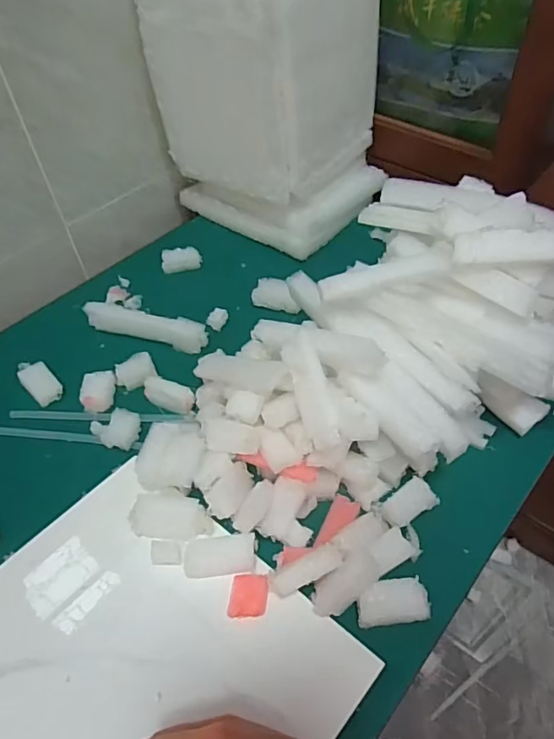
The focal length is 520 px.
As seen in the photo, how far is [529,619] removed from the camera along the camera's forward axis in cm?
103.4

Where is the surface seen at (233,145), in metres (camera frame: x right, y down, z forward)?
(-0.053, -0.280, 0.687)

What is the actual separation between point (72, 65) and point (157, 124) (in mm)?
124

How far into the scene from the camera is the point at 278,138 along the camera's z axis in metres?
0.63

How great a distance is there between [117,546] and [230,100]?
0.51 meters

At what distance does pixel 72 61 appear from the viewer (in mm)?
638

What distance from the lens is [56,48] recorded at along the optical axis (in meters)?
0.62

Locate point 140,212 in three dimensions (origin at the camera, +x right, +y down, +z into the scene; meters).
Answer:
(-0.193, -0.222, 0.781)

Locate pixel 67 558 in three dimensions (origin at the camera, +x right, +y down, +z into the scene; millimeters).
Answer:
(-177, 163, 442)

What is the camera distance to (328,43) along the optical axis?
0.60 meters

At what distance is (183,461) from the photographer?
1.523 feet

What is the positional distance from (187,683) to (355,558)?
156 millimetres

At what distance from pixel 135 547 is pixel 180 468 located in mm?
76

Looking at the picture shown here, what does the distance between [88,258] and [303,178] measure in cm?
31.4

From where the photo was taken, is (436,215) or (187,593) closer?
(187,593)

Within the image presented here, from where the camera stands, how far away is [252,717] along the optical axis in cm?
36.1

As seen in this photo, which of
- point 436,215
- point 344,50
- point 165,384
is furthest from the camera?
point 344,50

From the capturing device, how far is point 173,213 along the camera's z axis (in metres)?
0.81

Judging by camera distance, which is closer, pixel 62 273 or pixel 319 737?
pixel 319 737

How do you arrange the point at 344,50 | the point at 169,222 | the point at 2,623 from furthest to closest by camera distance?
the point at 169,222
the point at 344,50
the point at 2,623

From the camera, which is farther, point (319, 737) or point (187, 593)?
point (187, 593)

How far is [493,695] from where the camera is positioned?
3.086 ft

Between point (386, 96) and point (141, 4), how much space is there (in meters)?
0.36
